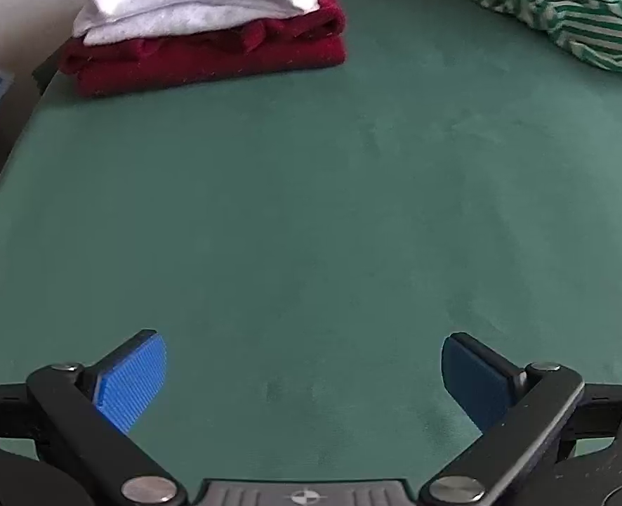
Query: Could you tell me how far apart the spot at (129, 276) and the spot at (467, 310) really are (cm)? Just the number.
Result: 21.4
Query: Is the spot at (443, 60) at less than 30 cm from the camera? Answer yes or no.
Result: no
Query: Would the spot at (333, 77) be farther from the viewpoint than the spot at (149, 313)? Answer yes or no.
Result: yes
